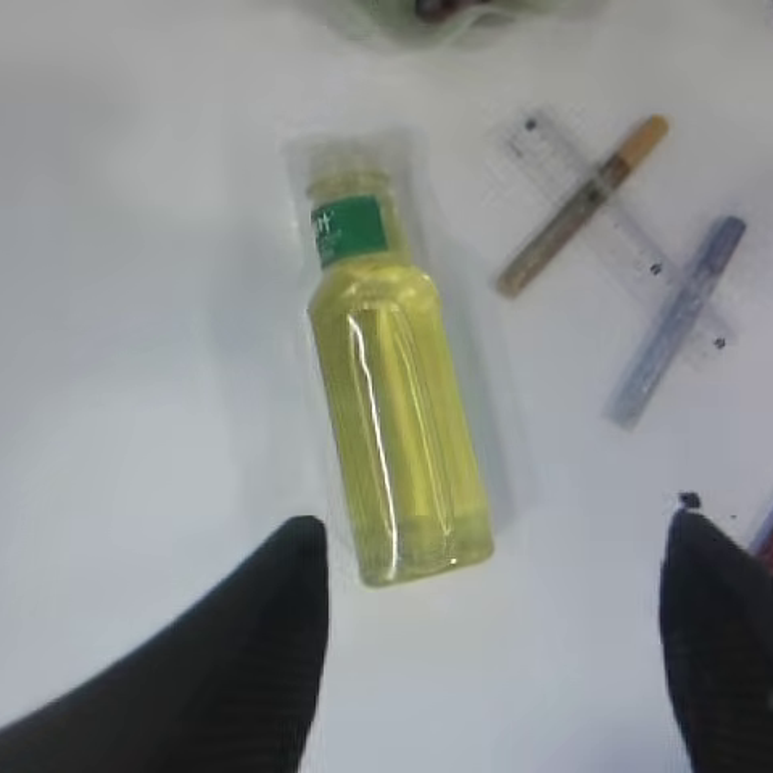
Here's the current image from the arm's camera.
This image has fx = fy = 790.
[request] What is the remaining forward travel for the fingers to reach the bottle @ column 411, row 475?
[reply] 19.4 cm
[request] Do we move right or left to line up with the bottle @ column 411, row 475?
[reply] left
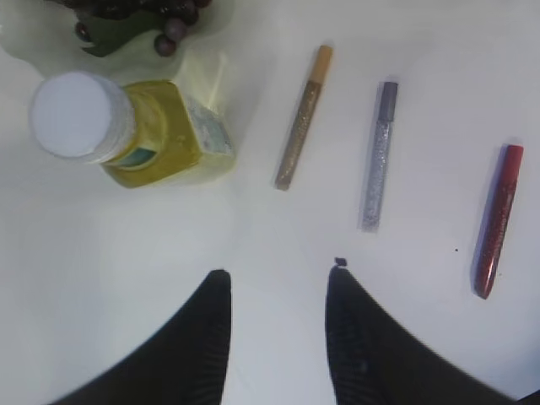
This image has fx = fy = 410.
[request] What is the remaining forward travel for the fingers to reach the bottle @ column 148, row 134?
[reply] 10.7 cm
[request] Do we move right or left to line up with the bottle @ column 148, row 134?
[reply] left
